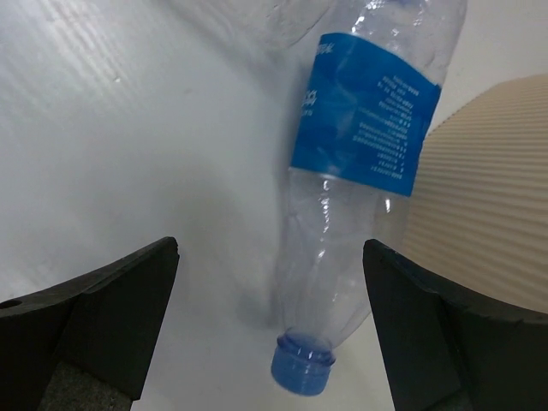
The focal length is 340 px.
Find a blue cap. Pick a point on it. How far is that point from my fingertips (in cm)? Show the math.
Where the fingertips would meet: pixel (268, 246), depth ~ 14.9 cm
Blue cap: pixel (301, 363), depth ~ 17.8 cm
Ahead = object depth - fingertip depth = 17.8 - 14.9 = 2.9 cm
Right of the fingertips ~ 1.7 cm
Down from the fingertips ~ 6.6 cm
Total distance = sqrt(ahead**2 + right**2 + down**2) = sqrt(2.9**2 + 1.7**2 + 6.6**2) = 7.4 cm
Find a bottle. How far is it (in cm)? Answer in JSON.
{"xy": [385, 53], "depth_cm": 15.3}
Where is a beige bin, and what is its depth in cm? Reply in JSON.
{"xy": [476, 231], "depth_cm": 17.6}
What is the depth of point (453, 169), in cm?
20.5
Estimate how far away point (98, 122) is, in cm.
15.1
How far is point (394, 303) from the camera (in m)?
0.107
